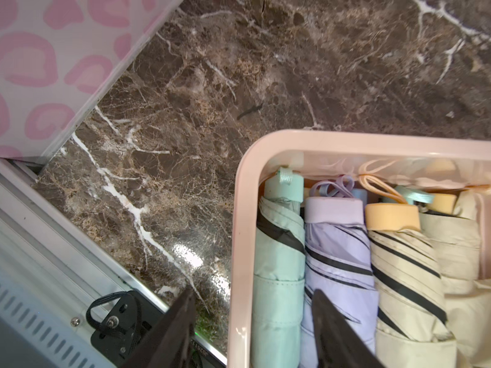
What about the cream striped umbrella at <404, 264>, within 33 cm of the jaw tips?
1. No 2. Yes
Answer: 2. Yes
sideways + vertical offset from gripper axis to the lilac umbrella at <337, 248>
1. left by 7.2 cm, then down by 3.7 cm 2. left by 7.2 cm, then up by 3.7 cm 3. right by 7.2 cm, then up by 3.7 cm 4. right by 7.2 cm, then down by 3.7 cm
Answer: 4. right by 7.2 cm, then down by 3.7 cm
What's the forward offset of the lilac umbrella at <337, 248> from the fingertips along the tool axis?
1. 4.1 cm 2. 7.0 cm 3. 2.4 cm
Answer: 2. 7.0 cm
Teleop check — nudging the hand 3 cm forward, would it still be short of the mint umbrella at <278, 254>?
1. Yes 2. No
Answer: 1. Yes
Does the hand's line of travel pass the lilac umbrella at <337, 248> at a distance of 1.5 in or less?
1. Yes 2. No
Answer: 2. No
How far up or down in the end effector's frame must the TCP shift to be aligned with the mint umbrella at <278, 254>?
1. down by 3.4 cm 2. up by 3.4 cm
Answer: 1. down by 3.4 cm
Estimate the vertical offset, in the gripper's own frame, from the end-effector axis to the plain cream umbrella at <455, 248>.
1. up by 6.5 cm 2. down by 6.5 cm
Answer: 2. down by 6.5 cm
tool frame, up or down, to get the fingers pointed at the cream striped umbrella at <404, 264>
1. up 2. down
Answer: 2. down
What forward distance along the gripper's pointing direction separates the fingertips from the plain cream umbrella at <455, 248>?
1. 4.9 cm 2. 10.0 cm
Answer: 2. 10.0 cm
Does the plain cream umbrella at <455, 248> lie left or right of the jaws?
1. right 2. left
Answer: 1. right
